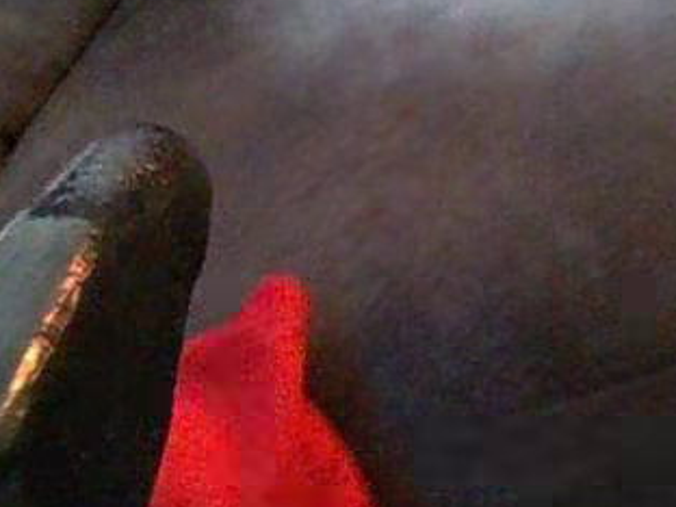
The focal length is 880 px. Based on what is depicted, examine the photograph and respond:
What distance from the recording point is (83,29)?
0.61m

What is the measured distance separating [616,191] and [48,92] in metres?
0.36

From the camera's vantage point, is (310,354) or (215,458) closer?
(215,458)

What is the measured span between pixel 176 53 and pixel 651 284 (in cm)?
30.3

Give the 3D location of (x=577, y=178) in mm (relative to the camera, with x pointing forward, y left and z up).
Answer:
(346, -96, 30)

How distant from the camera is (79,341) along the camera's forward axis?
0.220ft

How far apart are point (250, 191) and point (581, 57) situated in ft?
0.53

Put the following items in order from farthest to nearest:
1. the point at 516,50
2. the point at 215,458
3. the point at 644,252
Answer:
the point at 516,50, the point at 644,252, the point at 215,458

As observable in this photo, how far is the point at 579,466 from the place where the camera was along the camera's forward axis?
13.62 inches

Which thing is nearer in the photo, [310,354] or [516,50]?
[310,354]

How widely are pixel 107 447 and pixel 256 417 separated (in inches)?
8.78

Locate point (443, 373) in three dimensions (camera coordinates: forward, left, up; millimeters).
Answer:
(338, -40, -45)

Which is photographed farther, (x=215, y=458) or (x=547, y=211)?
(x=547, y=211)

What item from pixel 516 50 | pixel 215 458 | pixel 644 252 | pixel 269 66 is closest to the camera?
pixel 215 458

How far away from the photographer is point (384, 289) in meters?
0.34

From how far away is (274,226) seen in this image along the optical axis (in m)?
0.37

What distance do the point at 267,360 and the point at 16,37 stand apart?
335 millimetres

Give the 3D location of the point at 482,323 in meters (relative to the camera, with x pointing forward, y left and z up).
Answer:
(0.336, -0.055, -0.026)

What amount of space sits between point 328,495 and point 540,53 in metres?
0.22

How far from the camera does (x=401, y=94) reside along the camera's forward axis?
1.306 feet

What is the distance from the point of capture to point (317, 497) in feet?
0.95

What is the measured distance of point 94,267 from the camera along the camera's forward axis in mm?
72

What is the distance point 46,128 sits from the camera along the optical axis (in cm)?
48.5
